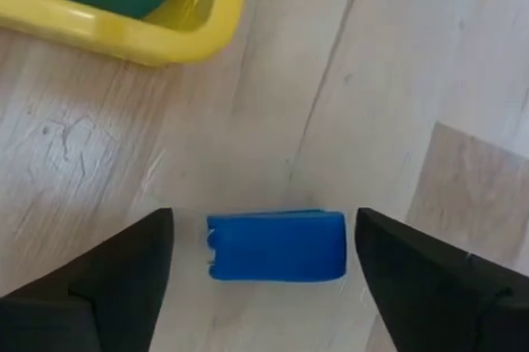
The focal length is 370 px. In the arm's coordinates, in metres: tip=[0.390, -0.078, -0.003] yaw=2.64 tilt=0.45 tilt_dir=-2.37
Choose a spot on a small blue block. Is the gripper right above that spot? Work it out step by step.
Small blue block: pixel (284, 246)
Spot straight below the gripper: (267, 223)
Gap right in the image ≈ 0.002 m
Gap up in the image ≈ -0.005 m
Image right, in the arm's axes = (cos(yaw), sin(yaw)) = (cos(2.64), sin(2.64)) = (-0.877, 0.481)
Image up, in the arm's axes = (-sin(yaw), cos(yaw)) = (-0.481, -0.877)
Move = gap right * image right + gap up * image up = 0.002 * (-0.877, 0.481) + (-0.005) * (-0.481, -0.877) = (0.001, 0.005) m
Goal = tip + move = (0.390, -0.078) + (0.001, 0.005) = (0.391, -0.073) m
Distance to move = sqrt(0.001^2 + 0.005^2) = 0.005 m
Lined up (within 0.02 m)? 0.005 < 0.02, so yes
